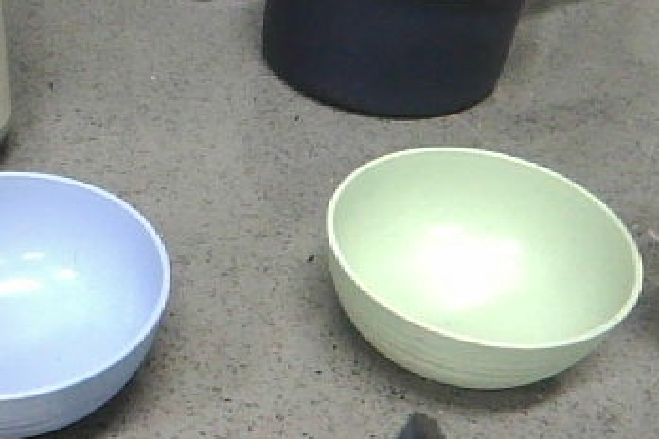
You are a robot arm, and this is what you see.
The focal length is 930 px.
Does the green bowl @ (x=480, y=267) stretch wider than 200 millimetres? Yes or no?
No.

